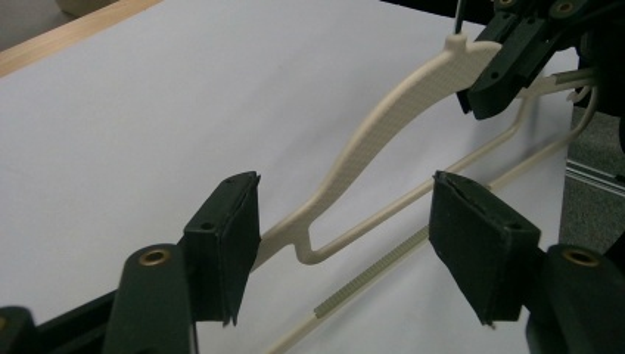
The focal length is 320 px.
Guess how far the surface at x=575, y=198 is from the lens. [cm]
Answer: 103.9 cm
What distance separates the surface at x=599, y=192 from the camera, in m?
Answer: 1.054 m
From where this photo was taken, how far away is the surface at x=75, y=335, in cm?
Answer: 6.1 cm
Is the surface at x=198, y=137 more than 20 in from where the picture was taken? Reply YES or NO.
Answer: NO
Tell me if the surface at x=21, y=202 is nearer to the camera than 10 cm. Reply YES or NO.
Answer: NO
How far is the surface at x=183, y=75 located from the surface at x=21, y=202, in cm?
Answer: 17.3 cm
